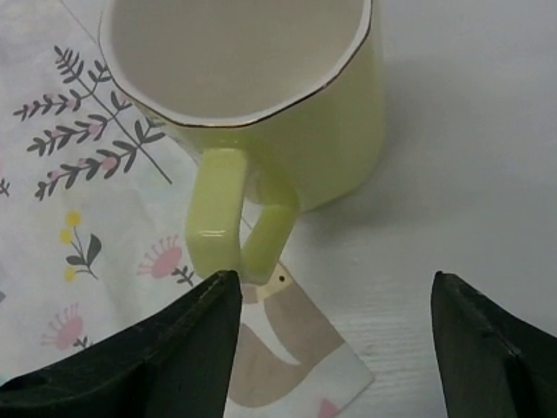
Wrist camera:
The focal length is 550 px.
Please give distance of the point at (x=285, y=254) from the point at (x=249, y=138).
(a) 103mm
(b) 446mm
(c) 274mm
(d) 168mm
(a)

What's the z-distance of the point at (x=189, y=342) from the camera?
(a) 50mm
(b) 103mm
(b)

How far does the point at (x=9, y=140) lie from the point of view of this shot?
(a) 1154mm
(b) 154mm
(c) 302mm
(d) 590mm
(c)

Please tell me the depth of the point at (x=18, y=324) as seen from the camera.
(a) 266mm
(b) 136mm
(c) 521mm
(a)

